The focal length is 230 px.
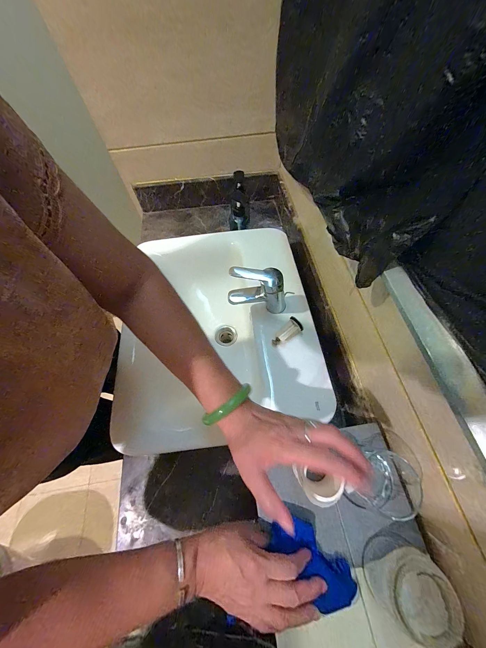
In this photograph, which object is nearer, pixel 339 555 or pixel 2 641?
pixel 2 641

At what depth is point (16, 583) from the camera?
0.23m

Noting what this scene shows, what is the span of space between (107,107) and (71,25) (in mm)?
142

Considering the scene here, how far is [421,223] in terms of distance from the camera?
24.1 cm

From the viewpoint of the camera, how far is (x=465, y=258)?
8.25 inches

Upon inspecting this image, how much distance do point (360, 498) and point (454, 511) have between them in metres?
0.11

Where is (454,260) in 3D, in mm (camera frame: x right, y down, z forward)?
(202, -60, 218)

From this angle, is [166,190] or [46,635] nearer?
[46,635]

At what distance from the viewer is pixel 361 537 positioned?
31.9 cm

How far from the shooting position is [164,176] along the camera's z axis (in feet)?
2.60

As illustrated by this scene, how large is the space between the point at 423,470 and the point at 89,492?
4.200ft

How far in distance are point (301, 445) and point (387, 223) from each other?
272 millimetres

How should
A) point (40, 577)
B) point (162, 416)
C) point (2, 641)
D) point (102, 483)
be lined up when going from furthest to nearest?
point (102, 483), point (162, 416), point (40, 577), point (2, 641)

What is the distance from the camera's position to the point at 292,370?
18.53 inches

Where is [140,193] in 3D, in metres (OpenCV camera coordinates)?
(-0.354, -0.453, 0.791)

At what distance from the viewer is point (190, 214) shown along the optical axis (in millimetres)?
855

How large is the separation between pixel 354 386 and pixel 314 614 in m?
0.32

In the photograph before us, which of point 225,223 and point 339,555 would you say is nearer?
point 339,555

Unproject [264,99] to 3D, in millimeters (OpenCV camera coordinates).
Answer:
(55, -588, 598)

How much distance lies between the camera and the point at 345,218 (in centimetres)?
31.5

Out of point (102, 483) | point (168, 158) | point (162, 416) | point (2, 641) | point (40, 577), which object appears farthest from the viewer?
point (102, 483)

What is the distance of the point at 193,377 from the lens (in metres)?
0.29

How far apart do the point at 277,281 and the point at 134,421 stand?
39.7 cm
